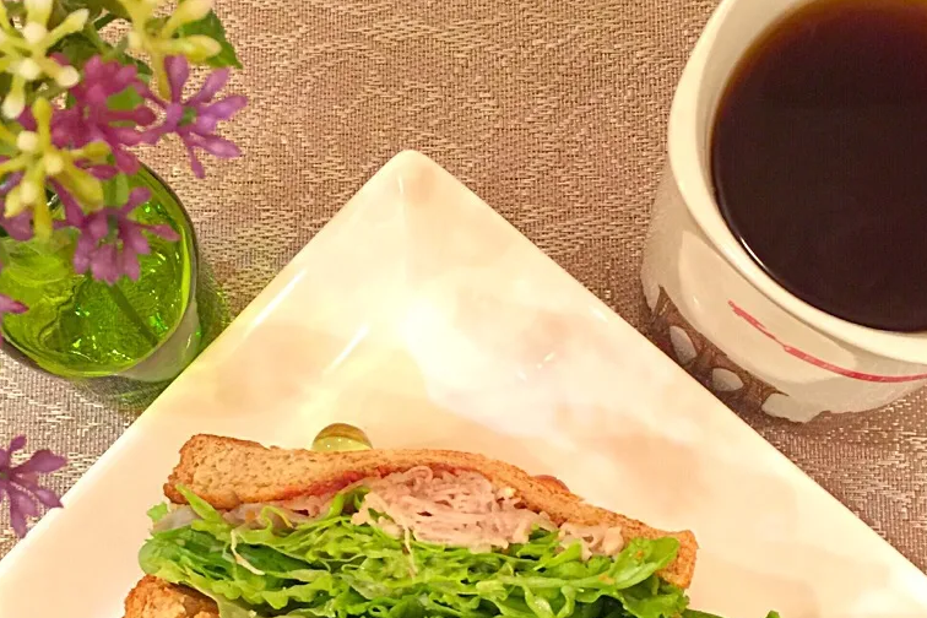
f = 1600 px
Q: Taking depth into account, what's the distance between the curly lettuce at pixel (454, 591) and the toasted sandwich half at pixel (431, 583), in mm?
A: 6 mm.
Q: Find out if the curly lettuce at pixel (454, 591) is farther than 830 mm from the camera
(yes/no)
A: No.
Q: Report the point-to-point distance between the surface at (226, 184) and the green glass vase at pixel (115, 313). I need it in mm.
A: 57 mm.
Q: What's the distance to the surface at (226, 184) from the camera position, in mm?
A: 425 mm.
